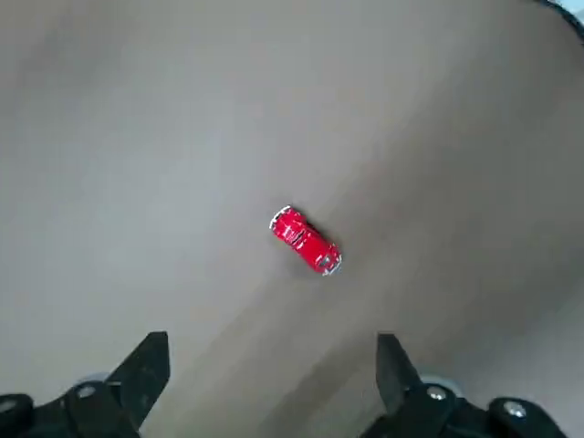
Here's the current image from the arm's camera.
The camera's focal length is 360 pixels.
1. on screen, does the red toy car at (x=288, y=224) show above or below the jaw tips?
above
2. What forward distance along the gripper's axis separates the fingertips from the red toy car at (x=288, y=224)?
0.346 meters
